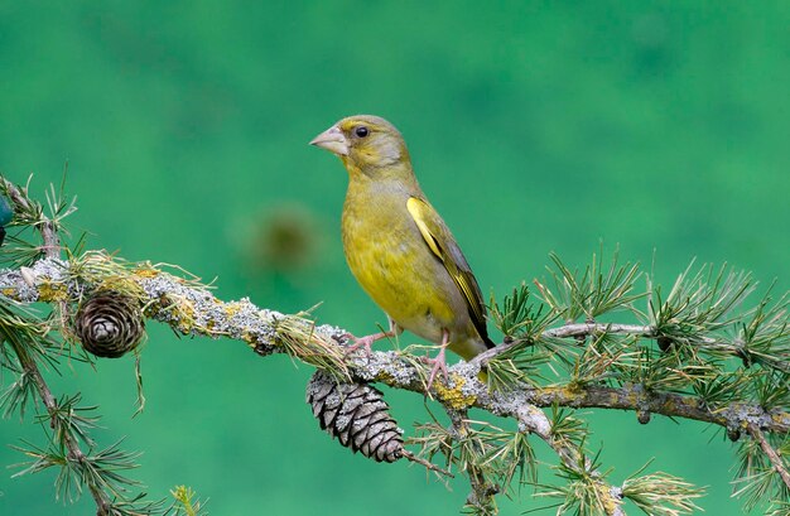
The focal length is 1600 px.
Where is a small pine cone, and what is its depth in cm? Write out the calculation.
Position in the image: (356, 416)
Edges: (311, 380), (401, 454)
Span in pixels = sqrt((401 - 311)^2 + (454 - 380)^2) = 117 px
Real span: about 4.4 cm
Depth = focal length * real span / span in pixels = 1600 * 4.4 / 117 = 60.2 cm
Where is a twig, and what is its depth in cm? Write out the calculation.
Position in the image: (568, 333)
Edges: (470, 361), (651, 326)
Span in pixels = sqrt((651 - 470)^2 + (361 - 326)^2) = 184 px
Real span: about 7.2 cm
Depth = focal length * real span / span in pixels = 1600 * 7.2 / 184 = 62.6 cm
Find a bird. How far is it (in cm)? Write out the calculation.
Position in the image: (404, 244)
Edges: (346, 117), (447, 377)
Span in pixels = sqrt((447 - 346)^2 + (377 - 117)^2) = 279 px
Real span: about 13.0 cm
Depth = focal length * real span / span in pixels = 1600 * 13.0 / 279 = 74.6 cm
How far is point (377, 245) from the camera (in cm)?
74.4
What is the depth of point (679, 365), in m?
0.60
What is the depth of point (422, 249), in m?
0.74
